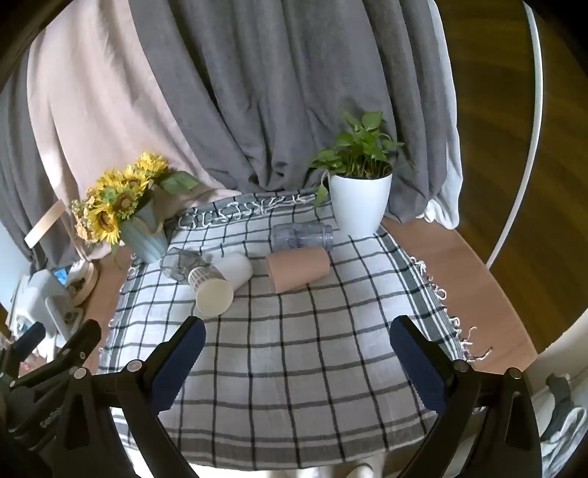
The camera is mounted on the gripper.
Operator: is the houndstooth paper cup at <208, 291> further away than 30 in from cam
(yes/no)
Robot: No
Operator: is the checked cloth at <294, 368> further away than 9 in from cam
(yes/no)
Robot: Yes
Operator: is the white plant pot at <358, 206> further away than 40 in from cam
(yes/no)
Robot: No
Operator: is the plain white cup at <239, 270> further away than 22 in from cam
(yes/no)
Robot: No
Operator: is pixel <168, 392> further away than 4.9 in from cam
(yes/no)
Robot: No
